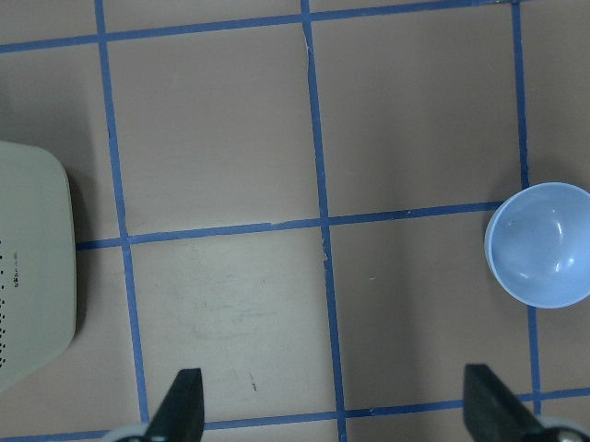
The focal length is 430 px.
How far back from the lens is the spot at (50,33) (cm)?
~49.5 cm.
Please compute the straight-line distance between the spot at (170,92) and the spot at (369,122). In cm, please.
~23.5 cm.
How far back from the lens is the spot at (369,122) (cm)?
~50.0 cm.
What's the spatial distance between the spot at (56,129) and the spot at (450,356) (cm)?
~54.3 cm.
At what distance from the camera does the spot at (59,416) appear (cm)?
~52.5 cm.
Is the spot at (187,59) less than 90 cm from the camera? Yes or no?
Yes.
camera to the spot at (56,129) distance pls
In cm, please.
~50.2 cm.
